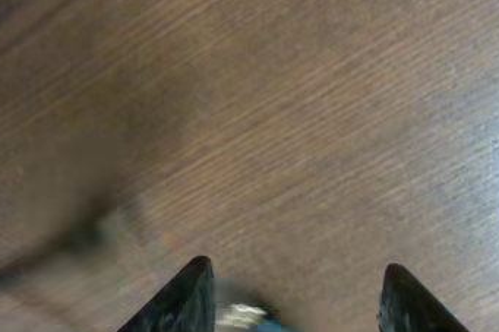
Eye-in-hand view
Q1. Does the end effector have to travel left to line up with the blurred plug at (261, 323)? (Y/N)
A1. Y

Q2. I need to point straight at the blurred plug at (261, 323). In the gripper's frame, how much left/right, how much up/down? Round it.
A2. left 2cm, down 8cm

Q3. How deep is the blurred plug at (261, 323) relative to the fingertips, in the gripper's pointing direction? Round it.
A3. 7cm

